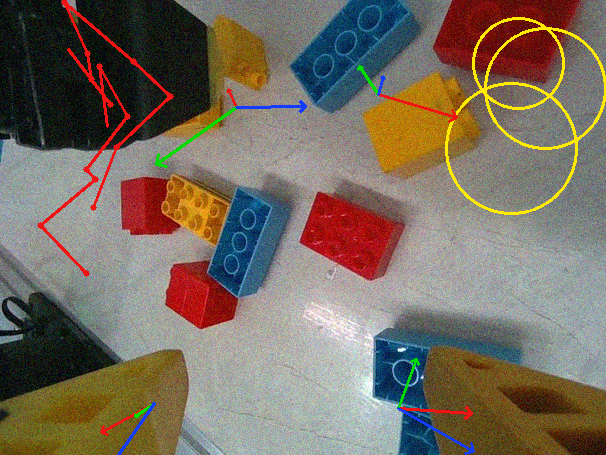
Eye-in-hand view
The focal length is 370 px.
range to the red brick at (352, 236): 19.6 cm
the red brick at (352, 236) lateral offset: right 2.6 cm
